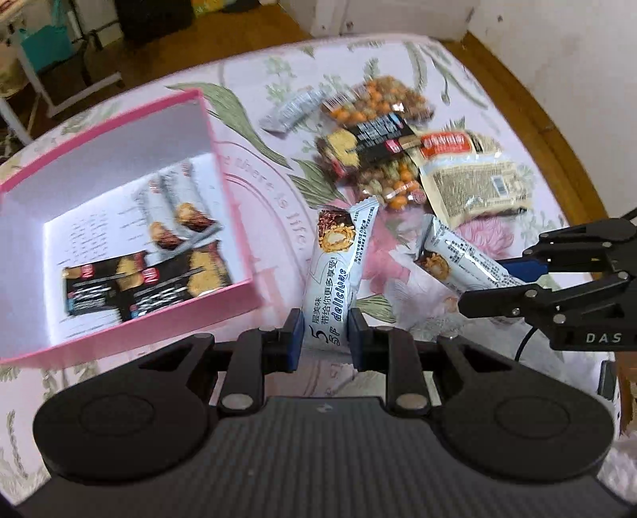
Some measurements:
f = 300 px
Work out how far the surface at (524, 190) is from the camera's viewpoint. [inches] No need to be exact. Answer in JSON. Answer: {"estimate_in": 13}
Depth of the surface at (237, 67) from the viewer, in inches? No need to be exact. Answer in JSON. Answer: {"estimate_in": 16}
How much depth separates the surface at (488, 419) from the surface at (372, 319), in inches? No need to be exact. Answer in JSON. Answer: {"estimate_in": 10}
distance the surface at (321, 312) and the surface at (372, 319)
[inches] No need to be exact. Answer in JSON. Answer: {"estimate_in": 6}
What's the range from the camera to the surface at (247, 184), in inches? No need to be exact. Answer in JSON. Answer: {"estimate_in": 13}
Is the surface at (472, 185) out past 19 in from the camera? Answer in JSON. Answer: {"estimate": false}
